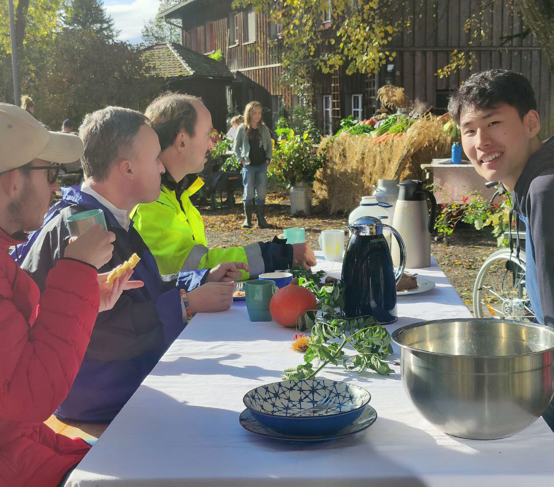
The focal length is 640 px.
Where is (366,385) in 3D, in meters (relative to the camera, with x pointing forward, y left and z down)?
(1.63, -0.23, 0.36)

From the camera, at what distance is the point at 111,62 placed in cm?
2106

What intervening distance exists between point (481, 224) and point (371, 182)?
3735 mm

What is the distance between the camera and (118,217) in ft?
7.84

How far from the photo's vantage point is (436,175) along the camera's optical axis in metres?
8.30

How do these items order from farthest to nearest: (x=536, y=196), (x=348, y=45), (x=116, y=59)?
(x=116, y=59) → (x=348, y=45) → (x=536, y=196)

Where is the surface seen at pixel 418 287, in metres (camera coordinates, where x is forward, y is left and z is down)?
(2.61, -0.57, 0.18)

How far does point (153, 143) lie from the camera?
2.48 metres

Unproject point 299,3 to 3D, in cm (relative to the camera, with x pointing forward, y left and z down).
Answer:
(968, -34, -361)

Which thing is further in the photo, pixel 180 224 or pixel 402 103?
pixel 402 103

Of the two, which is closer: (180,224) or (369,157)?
(180,224)

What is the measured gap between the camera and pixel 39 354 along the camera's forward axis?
1308 millimetres

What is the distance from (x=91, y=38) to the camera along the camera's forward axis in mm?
21688

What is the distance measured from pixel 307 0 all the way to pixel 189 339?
8.57 m

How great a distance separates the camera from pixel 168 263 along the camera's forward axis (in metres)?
2.88

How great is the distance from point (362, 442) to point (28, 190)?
0.92m

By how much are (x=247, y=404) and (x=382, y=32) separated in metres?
9.67

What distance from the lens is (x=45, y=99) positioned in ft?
68.1

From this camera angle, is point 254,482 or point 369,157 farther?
point 369,157

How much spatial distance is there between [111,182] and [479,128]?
138 cm

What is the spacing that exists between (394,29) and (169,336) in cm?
929

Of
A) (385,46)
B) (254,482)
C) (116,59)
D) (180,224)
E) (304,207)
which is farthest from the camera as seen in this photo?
(116,59)

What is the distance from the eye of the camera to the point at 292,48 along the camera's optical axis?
1983cm
